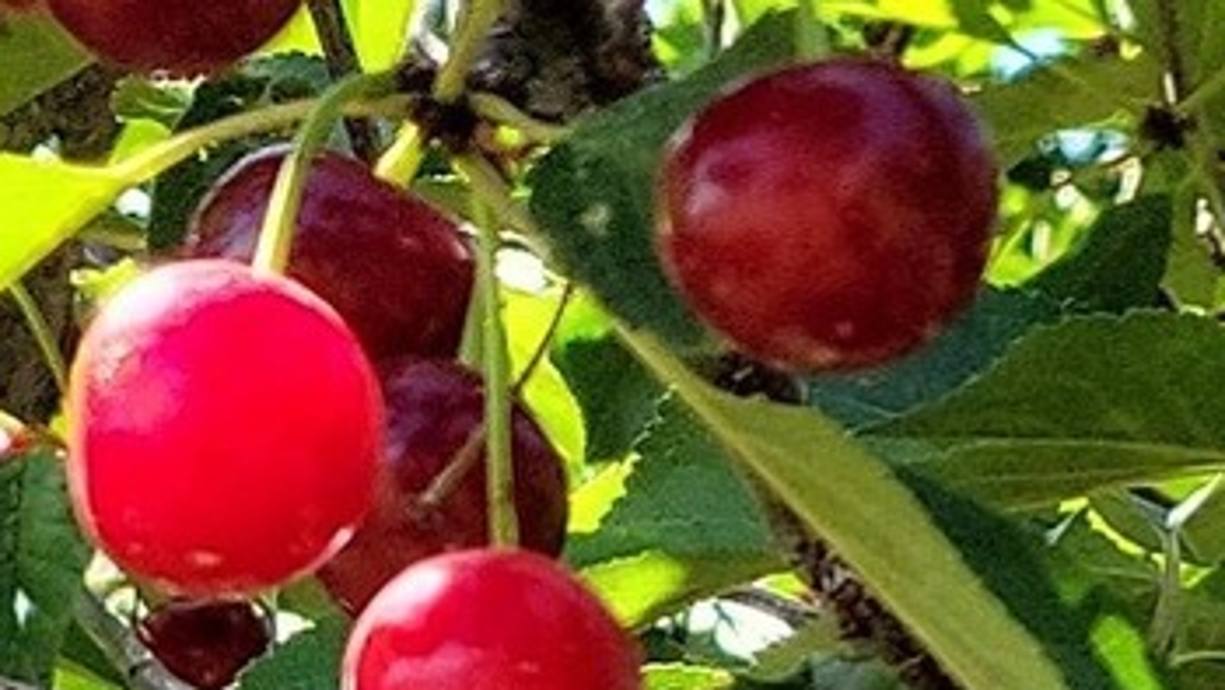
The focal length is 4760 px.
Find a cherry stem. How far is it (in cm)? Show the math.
Location: (302, 166)
Edge pixels: (257, 267), (351, 75)
Apparent size = √((351 - 257)² + (267 - 75)²) = 214 px
Physical size ≈ 1.4 cm
Distance = focal length · physical size / apparent size = 4760 · 1.4 / 214 = 31.1 cm
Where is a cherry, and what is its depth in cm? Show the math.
Location: (827, 211)
Edge pixels: (663, 246), (992, 180)
Apparent size = √((992 - 663)² + (246 - 180)²) = 336 px
Physical size ≈ 2.0 cm
Distance = focal length · physical size / apparent size = 4760 · 2.0 / 336 = 28.3 cm
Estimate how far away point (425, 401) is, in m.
0.314
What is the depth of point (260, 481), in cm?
28.7
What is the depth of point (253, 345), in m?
0.287
